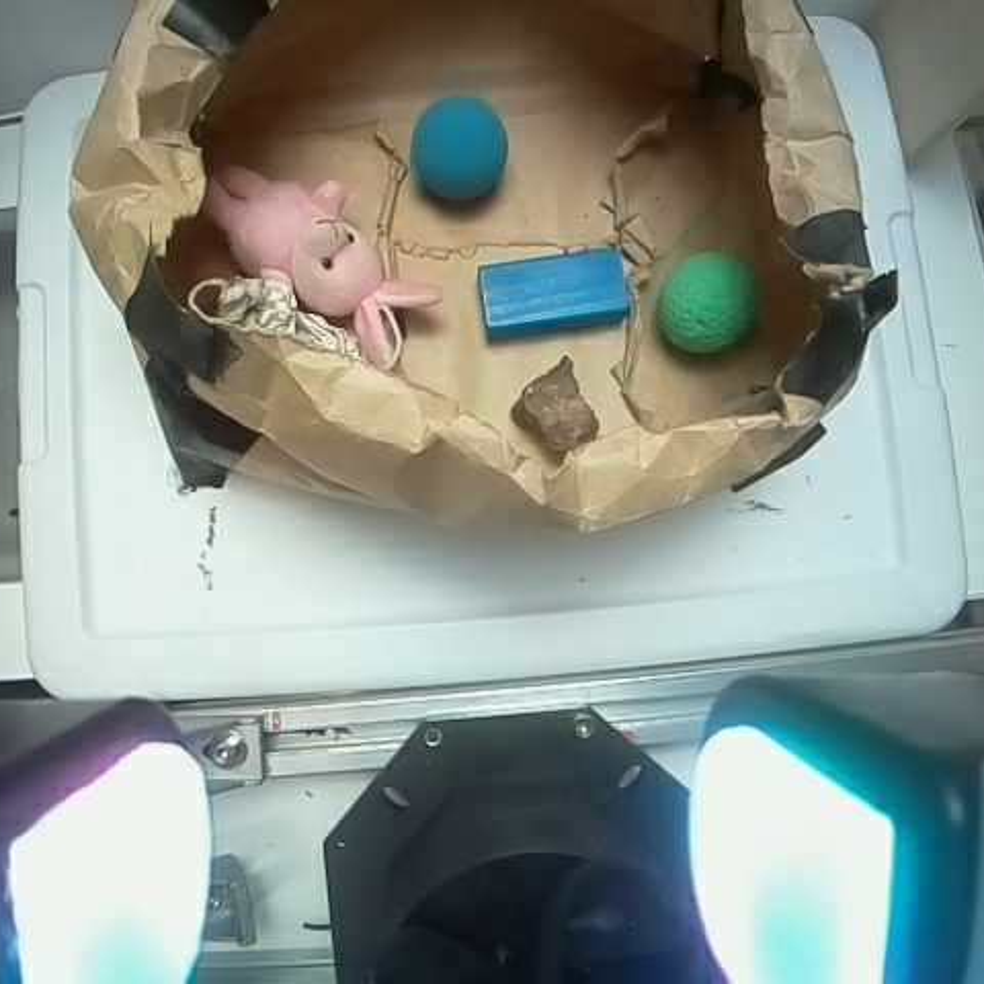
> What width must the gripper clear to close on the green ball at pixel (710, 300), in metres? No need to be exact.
0.04 metres.
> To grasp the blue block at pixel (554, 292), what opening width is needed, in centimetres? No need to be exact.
3 centimetres.
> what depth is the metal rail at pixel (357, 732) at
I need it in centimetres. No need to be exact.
28 centimetres.
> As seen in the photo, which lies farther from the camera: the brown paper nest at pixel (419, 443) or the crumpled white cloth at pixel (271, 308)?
The crumpled white cloth.
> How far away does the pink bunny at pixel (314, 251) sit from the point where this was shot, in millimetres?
261 millimetres.
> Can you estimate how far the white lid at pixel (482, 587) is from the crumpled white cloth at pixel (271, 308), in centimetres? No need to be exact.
14 centimetres.
